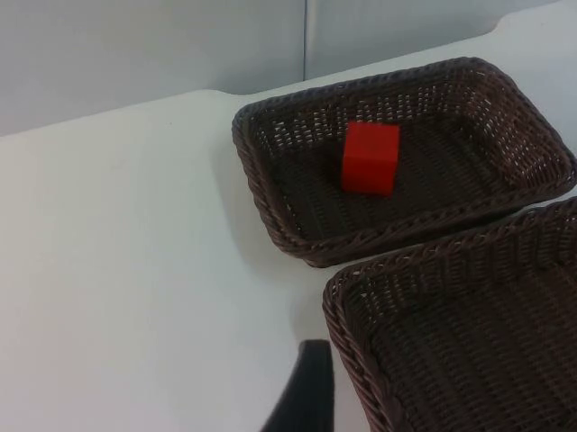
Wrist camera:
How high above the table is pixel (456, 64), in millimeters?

70

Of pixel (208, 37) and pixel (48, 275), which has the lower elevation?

pixel (48, 275)

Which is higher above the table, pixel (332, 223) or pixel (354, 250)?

pixel (354, 250)

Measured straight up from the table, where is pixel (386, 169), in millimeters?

60

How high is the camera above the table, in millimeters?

444

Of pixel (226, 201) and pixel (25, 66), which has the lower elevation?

pixel (226, 201)

